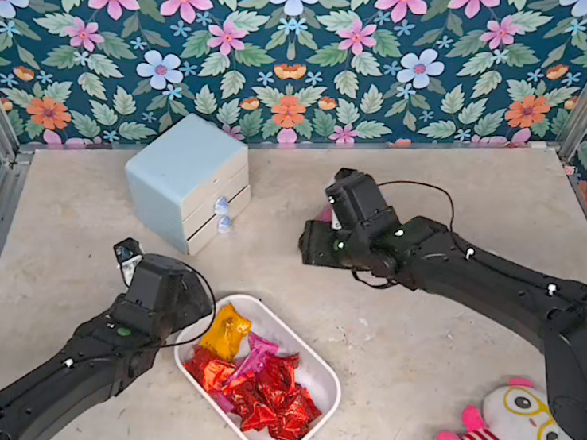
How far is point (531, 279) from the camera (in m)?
0.56
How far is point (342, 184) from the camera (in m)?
0.75
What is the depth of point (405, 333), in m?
0.96
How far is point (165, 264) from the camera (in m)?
0.71
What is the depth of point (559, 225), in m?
1.11
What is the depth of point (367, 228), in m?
0.72
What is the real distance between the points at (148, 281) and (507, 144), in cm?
90.0
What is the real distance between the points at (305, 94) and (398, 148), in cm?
24.2
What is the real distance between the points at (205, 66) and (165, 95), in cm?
11.0
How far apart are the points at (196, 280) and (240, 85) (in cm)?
46.9
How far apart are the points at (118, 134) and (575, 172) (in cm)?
97.7
